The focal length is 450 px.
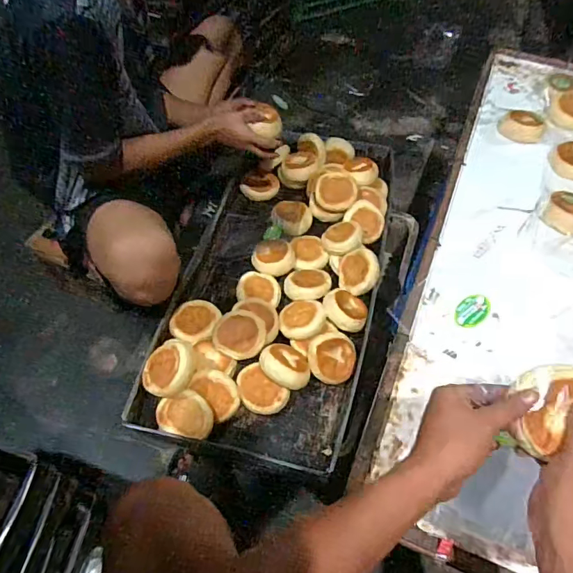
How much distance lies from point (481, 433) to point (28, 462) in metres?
0.52

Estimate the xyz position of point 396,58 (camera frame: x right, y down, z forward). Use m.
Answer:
(0.382, -0.797, 1.578)

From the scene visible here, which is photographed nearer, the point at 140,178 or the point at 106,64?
the point at 106,64

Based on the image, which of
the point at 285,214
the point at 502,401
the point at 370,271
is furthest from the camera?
the point at 285,214

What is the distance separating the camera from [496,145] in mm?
992

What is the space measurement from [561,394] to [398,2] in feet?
4.95

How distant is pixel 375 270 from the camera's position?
0.89 metres

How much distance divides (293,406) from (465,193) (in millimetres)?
539

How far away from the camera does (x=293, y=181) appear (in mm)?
1162

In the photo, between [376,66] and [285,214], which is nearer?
[285,214]

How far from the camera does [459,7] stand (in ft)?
4.85

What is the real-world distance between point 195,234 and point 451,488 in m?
0.75

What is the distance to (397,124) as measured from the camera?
160.0 cm

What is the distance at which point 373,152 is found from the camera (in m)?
1.59

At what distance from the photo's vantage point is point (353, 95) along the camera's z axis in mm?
1630

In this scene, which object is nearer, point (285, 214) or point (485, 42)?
point (285, 214)

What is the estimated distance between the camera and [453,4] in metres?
1.48

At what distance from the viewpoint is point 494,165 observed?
958 millimetres

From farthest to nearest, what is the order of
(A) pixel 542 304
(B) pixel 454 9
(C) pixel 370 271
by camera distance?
(B) pixel 454 9
(C) pixel 370 271
(A) pixel 542 304

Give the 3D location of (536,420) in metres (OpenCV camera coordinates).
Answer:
(0.234, 0.126, 0.424)

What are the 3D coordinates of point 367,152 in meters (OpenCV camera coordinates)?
(0.286, -0.473, 1.599)

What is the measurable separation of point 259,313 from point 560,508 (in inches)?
23.33

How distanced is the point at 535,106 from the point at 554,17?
1.29m
